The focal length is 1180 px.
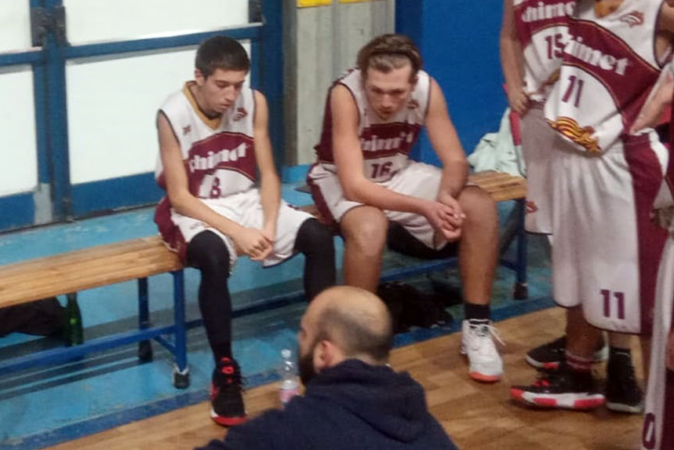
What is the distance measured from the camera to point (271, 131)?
6295mm

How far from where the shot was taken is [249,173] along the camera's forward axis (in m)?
4.21

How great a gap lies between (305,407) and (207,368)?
91.1 inches

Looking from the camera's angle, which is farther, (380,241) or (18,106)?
(18,106)

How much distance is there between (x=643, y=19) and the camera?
3.46 metres

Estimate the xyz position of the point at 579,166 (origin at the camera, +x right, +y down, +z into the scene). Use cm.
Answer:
(72, -18, 366)

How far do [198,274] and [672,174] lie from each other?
9.44 ft

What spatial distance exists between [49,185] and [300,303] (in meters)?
1.70

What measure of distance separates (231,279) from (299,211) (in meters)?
0.88

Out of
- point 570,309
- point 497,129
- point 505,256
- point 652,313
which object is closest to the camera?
point 652,313

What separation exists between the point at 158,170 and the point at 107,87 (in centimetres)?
190

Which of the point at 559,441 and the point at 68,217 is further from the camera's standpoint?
the point at 68,217

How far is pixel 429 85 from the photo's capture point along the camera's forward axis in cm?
429

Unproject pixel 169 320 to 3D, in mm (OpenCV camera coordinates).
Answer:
(-648, 370, 4545)

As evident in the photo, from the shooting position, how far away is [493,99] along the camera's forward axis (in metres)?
6.88

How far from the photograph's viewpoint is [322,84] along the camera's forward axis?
6.45m

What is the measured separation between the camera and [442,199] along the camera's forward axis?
4.20 metres

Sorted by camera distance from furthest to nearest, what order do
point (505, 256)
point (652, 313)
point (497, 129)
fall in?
point (497, 129), point (505, 256), point (652, 313)

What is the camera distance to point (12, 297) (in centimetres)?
362

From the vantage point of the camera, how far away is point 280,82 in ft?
20.7

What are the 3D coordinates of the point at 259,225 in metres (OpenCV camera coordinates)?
(-0.27, 0.00, 4.11)

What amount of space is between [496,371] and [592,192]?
2.48 feet

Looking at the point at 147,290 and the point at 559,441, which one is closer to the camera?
the point at 559,441
